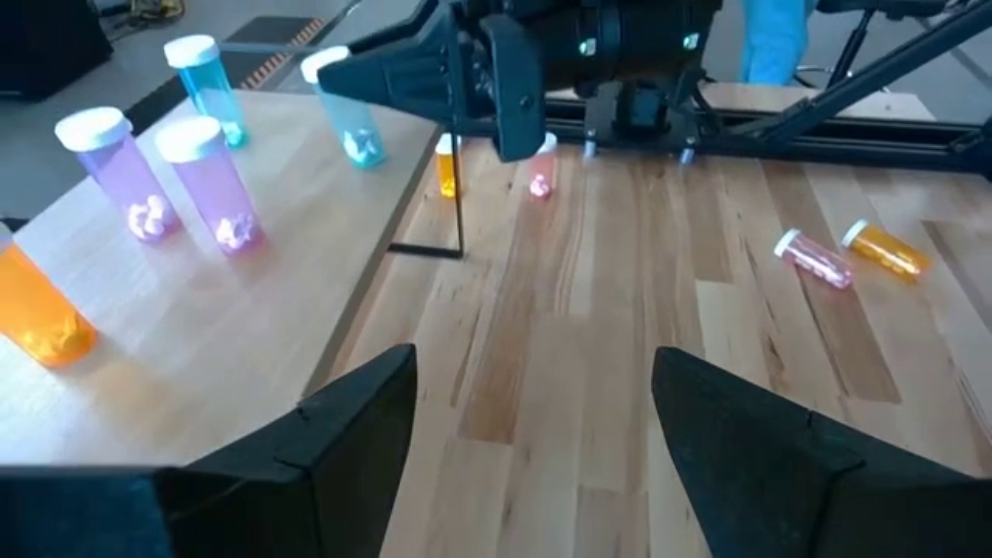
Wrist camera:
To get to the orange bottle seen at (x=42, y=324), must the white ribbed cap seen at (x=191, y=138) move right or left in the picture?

left

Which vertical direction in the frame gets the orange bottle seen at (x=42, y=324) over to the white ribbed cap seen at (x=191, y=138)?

up

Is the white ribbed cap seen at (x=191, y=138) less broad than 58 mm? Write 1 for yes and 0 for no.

1

